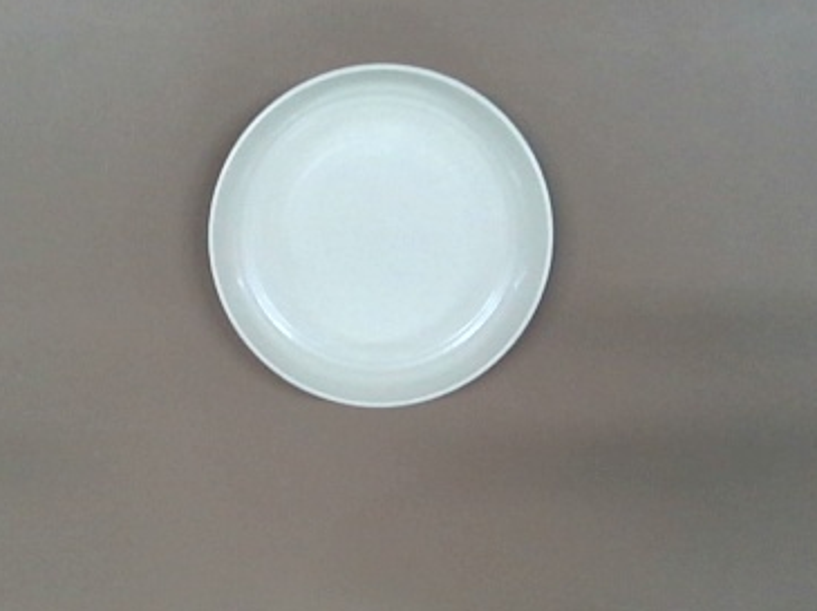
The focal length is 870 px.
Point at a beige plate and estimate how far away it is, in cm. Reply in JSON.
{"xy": [381, 236], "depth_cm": 51.9}
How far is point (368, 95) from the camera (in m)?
0.491
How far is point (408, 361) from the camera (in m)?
0.534
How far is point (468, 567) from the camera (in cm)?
58.0
